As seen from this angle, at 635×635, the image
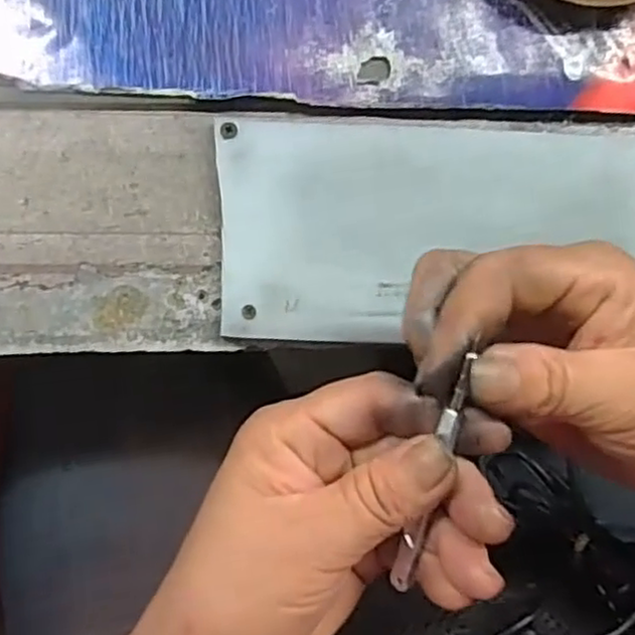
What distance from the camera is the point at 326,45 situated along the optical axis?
310 mm

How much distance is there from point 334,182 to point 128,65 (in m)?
0.10

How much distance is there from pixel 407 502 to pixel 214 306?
122mm

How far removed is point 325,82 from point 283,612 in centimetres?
21.2

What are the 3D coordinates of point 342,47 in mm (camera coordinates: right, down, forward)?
(9, -119, 311)

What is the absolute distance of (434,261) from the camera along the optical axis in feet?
0.82

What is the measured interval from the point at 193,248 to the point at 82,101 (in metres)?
0.08

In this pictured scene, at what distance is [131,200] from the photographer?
0.975 ft

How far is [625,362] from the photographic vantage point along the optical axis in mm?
225

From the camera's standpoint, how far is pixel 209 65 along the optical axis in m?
0.30

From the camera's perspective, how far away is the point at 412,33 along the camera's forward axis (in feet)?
1.04

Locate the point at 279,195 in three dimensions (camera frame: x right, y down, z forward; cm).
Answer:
(-1.8, -5.2, 29.9)

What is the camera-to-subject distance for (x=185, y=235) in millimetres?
300

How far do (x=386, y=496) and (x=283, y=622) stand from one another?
1.95 inches

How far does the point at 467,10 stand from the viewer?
32.1 centimetres

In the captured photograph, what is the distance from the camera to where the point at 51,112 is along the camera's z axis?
0.29m

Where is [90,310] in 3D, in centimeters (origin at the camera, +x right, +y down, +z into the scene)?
(-9.7, -0.3, 29.2)

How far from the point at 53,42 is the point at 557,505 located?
328 millimetres
